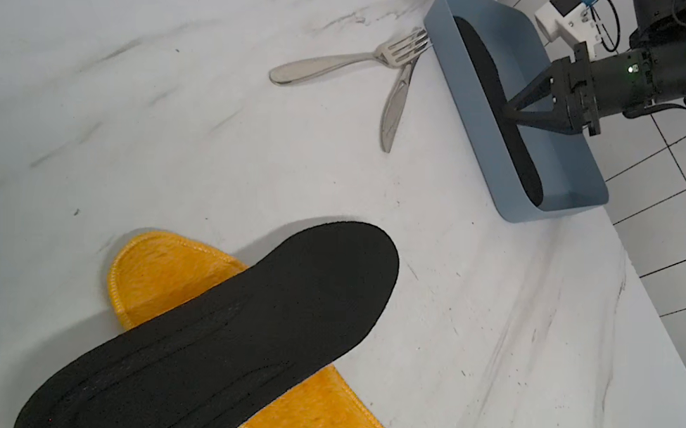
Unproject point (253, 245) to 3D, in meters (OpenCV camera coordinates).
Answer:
(-0.056, 0.020, 0.320)

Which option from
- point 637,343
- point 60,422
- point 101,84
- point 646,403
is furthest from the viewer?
point 637,343

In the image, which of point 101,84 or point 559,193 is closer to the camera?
point 101,84

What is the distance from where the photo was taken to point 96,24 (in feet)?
1.055

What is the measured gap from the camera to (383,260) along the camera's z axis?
351mm

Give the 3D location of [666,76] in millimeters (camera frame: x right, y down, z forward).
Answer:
(286, -114, 388)

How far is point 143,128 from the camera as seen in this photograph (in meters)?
0.310

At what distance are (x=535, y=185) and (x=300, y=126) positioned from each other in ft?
0.961

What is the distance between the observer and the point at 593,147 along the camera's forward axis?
65.3 centimetres

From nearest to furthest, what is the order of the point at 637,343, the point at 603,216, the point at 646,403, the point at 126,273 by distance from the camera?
the point at 126,273 < the point at 646,403 < the point at 637,343 < the point at 603,216

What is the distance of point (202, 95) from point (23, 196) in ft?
0.405

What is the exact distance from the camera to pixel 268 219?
0.334 metres

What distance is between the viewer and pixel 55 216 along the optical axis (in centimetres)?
26.6

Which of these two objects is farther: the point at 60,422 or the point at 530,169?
the point at 530,169

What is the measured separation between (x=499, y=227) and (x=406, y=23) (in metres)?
0.233

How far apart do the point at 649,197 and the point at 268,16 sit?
0.536m

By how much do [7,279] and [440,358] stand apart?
0.275 meters

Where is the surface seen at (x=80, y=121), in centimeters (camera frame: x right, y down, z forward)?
(-14.6, -4.9, 29.2)

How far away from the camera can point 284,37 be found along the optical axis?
408 millimetres

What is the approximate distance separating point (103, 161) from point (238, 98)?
10.6cm

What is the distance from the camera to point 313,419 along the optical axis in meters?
0.287

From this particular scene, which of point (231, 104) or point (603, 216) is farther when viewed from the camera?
point (603, 216)

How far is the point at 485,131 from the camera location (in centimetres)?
47.9
